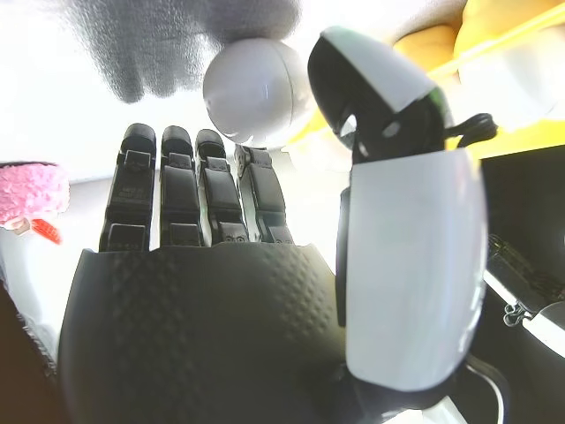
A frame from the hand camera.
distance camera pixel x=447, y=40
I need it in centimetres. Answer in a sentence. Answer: It's 12.4 cm away.
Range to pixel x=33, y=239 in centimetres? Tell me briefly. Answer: Maybe 33.8 cm.
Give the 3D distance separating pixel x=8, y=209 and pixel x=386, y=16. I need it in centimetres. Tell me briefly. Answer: Roughly 27.2 cm in a straight line.
